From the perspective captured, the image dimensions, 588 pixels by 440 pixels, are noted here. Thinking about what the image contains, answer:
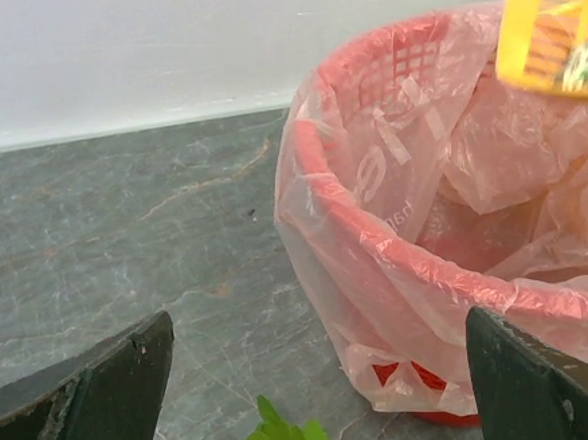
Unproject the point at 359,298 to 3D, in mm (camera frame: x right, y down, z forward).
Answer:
(31, 38, 250)

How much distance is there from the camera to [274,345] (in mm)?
441

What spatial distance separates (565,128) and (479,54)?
75 mm

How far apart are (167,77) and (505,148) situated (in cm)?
43.9

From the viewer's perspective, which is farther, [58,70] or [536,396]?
[58,70]

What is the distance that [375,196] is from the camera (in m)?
0.393

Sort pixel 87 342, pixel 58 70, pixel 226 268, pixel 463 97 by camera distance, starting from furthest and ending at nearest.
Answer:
pixel 58 70
pixel 226 268
pixel 87 342
pixel 463 97

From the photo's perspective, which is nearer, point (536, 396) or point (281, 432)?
point (536, 396)

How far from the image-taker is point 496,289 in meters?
0.205

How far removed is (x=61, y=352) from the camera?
44.7 cm

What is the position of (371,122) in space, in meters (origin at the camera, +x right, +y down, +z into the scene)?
(0.054, -0.067, 0.368)

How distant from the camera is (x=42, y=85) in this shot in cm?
62.8

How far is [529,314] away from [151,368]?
14.6 cm

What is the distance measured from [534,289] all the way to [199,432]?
0.286 m

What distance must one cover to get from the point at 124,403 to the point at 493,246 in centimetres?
34.2

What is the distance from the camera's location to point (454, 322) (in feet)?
0.700

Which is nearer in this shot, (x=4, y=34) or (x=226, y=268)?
(x=226, y=268)

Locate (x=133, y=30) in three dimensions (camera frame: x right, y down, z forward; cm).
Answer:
(-17.6, -20.9, 60.7)

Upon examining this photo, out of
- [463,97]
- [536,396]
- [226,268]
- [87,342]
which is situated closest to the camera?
[536,396]

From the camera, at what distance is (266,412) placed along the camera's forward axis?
0.323 m

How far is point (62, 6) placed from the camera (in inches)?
22.65

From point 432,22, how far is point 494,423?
304 mm

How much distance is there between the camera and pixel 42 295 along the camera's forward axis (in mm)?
489
